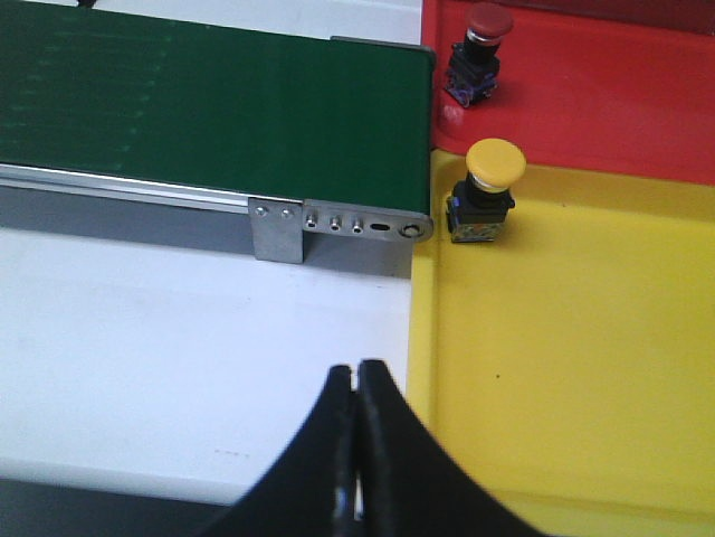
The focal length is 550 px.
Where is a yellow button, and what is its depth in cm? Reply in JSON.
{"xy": [495, 165], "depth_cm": 34.5}
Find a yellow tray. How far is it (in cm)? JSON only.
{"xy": [560, 358], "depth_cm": 35.9}
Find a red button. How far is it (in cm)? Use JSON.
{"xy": [488, 21], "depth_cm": 42.4}
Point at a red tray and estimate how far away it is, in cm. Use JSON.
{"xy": [603, 100], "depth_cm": 49.5}
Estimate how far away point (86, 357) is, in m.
0.34
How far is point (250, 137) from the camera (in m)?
0.35
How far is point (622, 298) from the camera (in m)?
0.39
